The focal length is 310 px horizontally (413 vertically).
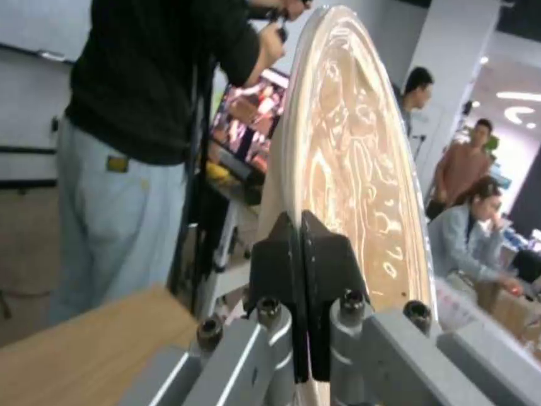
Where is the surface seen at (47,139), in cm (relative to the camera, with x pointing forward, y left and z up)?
(217.5, 160.1, 34.2)

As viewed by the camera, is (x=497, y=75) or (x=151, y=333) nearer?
(x=151, y=333)

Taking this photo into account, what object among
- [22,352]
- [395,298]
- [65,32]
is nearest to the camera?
[395,298]

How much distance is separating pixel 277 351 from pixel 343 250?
4.0cm

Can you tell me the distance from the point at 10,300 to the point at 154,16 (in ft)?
4.723

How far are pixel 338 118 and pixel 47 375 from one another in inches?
20.36

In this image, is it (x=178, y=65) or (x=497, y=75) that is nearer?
(x=178, y=65)

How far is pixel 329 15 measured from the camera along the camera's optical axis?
0.178 metres

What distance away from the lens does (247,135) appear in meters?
1.388

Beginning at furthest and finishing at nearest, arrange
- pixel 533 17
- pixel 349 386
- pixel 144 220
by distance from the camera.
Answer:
pixel 533 17 > pixel 144 220 > pixel 349 386

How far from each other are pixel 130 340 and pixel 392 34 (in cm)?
572.9

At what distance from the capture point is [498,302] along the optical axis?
1742 mm

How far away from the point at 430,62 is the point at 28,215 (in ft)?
17.106

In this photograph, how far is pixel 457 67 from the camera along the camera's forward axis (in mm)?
4638

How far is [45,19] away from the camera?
72.19 inches

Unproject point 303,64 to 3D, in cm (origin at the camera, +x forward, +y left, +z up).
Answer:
(16.0, -1.7, 5.4)

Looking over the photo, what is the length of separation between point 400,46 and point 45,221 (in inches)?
208.28

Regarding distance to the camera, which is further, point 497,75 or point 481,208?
point 497,75

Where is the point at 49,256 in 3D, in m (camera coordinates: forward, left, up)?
(1.786, 1.307, -0.239)

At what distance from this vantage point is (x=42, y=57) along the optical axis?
1886mm

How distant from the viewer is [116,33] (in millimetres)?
705

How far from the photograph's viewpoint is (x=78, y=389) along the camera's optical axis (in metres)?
0.458

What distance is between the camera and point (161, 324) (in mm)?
621
